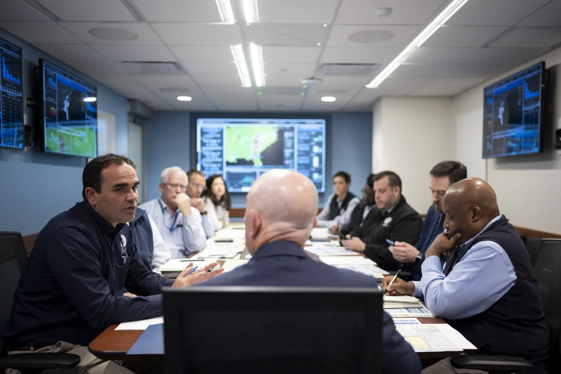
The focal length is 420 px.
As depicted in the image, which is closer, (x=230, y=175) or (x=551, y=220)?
(x=551, y=220)

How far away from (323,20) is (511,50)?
2.14m

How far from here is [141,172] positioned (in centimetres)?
787

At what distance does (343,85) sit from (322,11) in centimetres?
262

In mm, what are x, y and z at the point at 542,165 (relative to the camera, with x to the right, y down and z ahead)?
(2734, -228, 4367)

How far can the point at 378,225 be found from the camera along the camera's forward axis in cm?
391

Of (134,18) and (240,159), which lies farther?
(240,159)

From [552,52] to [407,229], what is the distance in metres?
2.51

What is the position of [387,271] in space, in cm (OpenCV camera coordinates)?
(86, 67, 336)

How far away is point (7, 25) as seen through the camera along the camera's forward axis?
3562 millimetres

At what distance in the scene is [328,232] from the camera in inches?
204

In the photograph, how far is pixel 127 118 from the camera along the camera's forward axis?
692 centimetres

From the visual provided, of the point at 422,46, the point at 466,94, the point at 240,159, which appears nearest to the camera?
the point at 422,46

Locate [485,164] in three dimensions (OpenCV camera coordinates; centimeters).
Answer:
(277, -30, 565)

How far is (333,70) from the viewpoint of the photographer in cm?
516

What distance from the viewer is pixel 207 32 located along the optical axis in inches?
147

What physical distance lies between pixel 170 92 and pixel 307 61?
2584mm

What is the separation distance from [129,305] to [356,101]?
6.14 metres

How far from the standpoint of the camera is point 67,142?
15.1ft

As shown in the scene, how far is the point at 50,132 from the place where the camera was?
4.26 metres

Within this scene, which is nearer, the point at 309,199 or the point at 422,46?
the point at 309,199

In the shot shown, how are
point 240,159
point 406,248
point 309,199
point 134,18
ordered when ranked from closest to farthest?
point 309,199, point 406,248, point 134,18, point 240,159

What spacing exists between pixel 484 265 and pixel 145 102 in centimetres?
666
